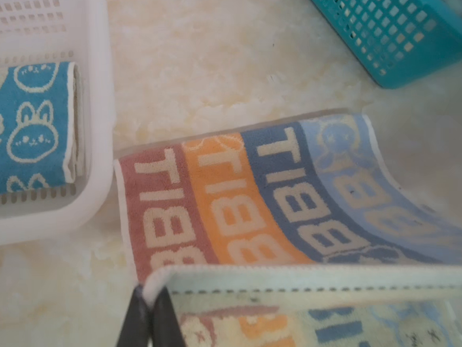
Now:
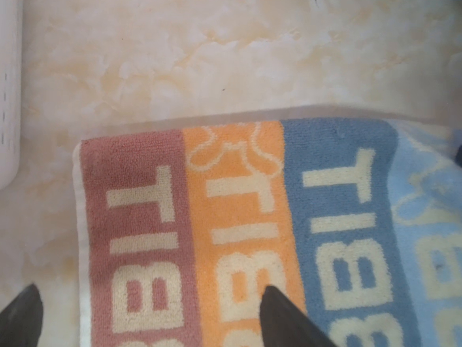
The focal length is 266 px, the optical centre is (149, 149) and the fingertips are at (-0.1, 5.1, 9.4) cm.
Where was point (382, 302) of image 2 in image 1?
[325, 215]
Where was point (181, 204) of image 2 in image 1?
[183, 171]
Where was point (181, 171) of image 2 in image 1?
[180, 151]
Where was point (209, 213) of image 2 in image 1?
[201, 175]
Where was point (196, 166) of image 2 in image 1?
[189, 147]
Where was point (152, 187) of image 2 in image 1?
[163, 161]
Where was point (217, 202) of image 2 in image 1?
[205, 169]
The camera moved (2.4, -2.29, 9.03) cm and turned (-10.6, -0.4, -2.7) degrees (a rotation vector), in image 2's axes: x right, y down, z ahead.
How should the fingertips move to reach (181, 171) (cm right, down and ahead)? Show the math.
Match in image 1: (180, 151)
Lens distortion: small, but non-square pixels can throw off triangulation
Estimated depth ≈ 17.0 cm
Right of the camera = (x - centre x) * depth / focal length = (181 - 149) * 17.0 / 266 = 2.0 cm
Down from the camera = (y - centre y) * depth / focal length = (171 - 149) * 17.0 / 266 = 1.4 cm
From the fingertips = (right, down, depth) - fingertips = (2.0, 1.4, 17.0) - (-0.1, 5.1, 9.4) = (2.1, -3.7, 7.6) cm
Between the fingers? no
